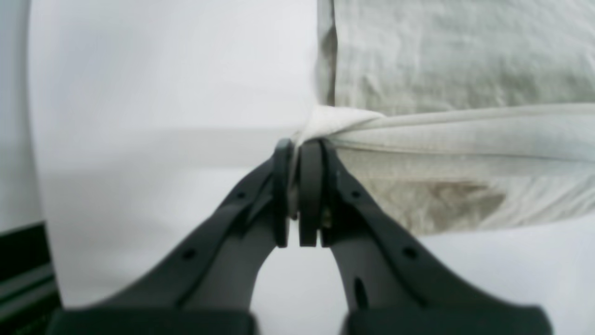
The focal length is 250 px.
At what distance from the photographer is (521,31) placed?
17.3 cm

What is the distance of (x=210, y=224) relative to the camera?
0.071m

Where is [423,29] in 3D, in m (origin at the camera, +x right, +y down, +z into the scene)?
(0.088, -0.103, 0.183)

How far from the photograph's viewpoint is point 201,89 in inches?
8.61

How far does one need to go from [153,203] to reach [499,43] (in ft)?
1.022

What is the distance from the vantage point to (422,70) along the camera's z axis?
0.591 feet

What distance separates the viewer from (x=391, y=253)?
62mm

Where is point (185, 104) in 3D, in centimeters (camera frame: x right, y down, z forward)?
(-10.3, -5.8, 22.3)

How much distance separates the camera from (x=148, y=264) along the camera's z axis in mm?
246

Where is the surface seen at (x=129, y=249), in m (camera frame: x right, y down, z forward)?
(-0.171, 0.078, 0.249)

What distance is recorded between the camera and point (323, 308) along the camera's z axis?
21.4 cm

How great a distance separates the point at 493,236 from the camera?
0.605 ft

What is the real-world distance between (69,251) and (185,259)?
1.004 feet

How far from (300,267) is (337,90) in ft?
0.483

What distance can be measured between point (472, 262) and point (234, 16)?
270 mm

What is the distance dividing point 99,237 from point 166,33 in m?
0.211

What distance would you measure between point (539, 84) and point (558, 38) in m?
0.032

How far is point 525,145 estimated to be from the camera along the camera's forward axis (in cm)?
16.5
